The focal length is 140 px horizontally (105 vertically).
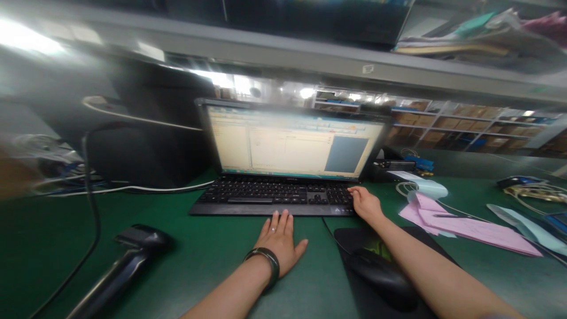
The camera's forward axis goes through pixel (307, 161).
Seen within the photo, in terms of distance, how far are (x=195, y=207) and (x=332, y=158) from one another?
0.422m

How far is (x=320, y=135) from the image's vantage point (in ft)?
1.162

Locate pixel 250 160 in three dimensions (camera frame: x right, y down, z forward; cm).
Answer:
(-15.9, -0.2, 39.4)

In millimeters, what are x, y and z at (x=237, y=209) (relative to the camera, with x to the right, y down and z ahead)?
(-178, 167, 360)

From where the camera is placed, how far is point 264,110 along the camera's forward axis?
0.315m

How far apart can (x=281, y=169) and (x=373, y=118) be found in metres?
0.300

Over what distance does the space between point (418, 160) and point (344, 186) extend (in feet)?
1.577

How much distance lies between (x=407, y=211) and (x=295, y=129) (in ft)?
1.572

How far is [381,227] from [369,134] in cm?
29.1

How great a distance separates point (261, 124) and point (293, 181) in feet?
0.835

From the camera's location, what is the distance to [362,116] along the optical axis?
33.1 cm

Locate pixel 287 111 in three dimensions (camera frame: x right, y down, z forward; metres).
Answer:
(-0.044, -0.149, 0.319)

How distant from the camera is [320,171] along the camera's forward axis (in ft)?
1.385

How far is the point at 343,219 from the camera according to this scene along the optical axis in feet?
1.247

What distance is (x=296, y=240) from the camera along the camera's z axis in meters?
0.307

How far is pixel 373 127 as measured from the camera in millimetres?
344

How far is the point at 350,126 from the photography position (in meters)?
0.341

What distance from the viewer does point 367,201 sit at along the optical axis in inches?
14.14
